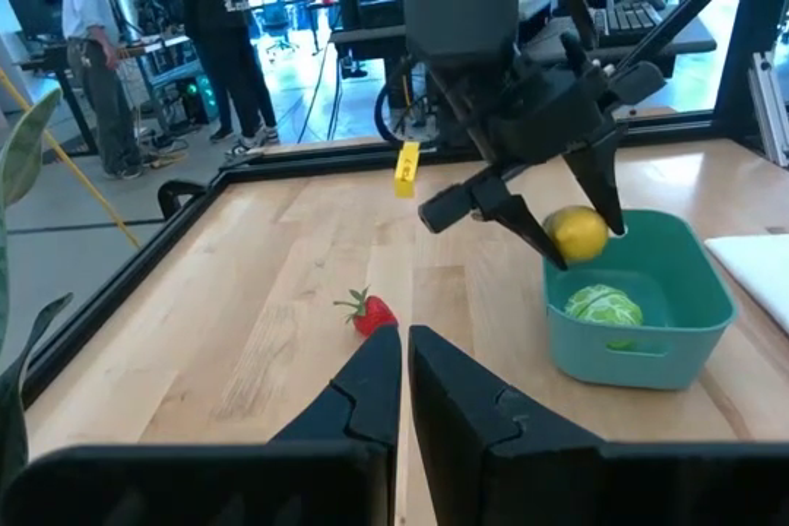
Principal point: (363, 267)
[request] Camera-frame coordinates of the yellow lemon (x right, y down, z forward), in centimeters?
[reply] (15.1, -3.0, 33.6)
